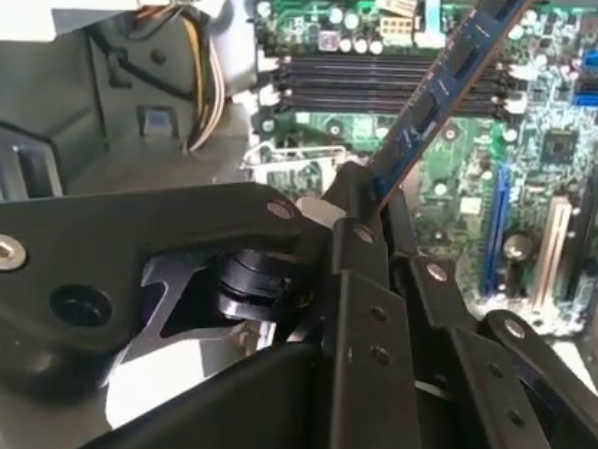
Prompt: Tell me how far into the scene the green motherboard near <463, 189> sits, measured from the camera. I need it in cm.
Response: approximately 37.7 centimeters

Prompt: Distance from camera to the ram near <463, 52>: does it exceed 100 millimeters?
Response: yes

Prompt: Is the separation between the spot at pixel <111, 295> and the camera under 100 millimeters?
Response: yes

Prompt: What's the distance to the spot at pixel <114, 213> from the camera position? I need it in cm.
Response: approximately 9.1 centimeters

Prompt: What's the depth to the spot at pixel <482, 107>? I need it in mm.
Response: approximately 344 millimeters

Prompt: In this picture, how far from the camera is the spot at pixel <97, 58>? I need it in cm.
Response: approximately 37.2 centimeters

